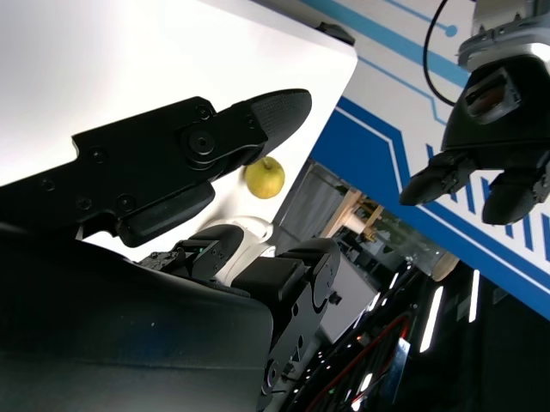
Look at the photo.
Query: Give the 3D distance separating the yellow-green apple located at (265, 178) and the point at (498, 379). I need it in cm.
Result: approximately 328.2 centimeters
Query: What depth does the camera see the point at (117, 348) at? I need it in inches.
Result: approximately 2.4 inches
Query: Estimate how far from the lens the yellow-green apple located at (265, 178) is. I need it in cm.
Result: approximately 48.0 centimeters
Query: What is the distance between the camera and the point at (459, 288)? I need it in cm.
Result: approximately 399.8 centimeters
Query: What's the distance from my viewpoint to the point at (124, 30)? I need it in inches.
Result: approximately 8.6 inches
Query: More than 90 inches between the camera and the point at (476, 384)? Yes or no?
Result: yes
